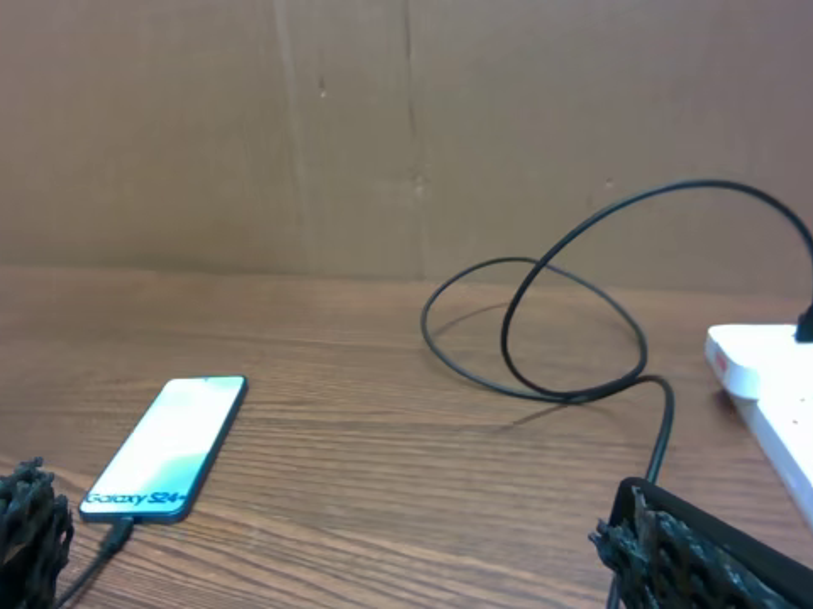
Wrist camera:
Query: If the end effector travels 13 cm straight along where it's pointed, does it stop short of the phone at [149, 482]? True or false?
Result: True
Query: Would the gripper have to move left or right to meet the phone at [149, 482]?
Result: Left
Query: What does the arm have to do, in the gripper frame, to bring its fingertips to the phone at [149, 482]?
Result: Left: 13.4 cm, down: 19.3 cm and forward: 21.3 cm
